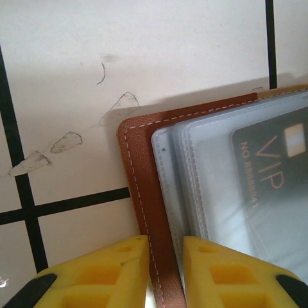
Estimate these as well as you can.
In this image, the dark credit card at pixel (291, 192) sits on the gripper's right.
